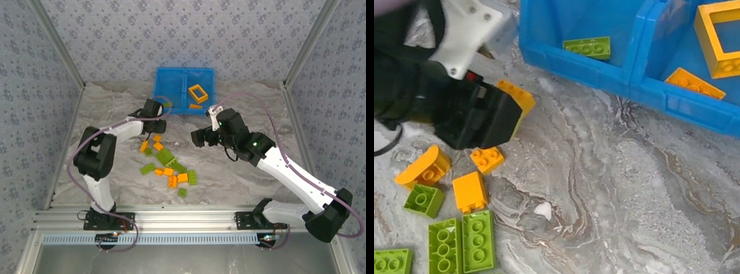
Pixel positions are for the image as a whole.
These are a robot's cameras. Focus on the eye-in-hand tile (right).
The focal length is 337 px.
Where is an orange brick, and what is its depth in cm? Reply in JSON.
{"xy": [694, 83], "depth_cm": 39.1}
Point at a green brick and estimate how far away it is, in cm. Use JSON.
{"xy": [589, 47], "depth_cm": 45.3}
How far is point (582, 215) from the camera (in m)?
0.364
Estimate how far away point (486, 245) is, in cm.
35.6
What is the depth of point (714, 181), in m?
0.358
